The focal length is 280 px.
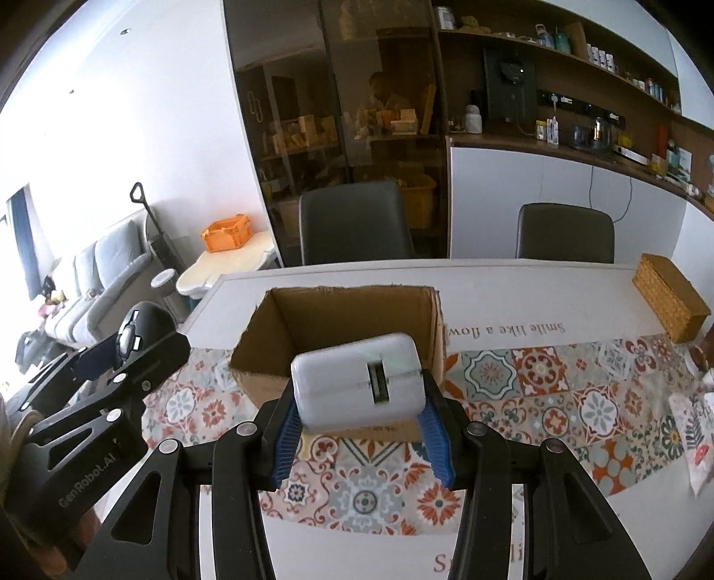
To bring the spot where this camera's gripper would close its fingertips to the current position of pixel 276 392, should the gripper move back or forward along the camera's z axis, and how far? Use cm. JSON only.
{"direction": "forward", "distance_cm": 15.5}

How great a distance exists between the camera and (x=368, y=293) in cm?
35.8

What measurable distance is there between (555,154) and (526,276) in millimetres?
673

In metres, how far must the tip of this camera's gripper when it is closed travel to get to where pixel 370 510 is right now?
0.25

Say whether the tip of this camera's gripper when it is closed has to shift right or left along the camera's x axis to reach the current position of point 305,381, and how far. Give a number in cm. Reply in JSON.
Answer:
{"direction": "left", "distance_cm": 1.9}

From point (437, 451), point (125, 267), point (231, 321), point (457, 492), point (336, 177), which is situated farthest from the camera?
point (125, 267)

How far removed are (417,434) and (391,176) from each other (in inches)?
42.89

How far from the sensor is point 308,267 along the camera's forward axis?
716 mm

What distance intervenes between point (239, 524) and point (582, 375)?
1.683ft

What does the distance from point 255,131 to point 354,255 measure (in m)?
0.75

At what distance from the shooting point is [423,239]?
1297mm

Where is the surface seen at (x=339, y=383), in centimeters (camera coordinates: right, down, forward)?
(-0.7, 2.5, 8.7)

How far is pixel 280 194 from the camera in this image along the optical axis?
1203 millimetres

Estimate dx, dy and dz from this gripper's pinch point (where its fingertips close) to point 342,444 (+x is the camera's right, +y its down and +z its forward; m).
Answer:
(-0.026, 0.153, 0.217)

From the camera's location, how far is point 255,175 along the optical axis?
1086 millimetres

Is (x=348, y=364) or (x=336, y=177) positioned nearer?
(x=348, y=364)

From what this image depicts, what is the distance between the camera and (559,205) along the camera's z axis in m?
0.58

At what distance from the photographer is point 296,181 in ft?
3.80

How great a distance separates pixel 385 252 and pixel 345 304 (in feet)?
2.08

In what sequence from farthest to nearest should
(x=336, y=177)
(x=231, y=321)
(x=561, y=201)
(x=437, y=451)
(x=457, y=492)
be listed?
(x=336, y=177)
(x=561, y=201)
(x=231, y=321)
(x=457, y=492)
(x=437, y=451)

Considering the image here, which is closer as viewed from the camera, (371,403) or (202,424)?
(371,403)

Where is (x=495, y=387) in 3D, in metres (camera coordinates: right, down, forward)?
(0.207, 0.124, 0.376)

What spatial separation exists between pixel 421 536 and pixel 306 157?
130.0 cm

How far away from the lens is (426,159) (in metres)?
1.05

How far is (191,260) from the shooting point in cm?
186.9

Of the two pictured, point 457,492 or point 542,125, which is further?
point 542,125

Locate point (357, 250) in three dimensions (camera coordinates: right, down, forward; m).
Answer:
(-0.015, -0.205, 0.974)
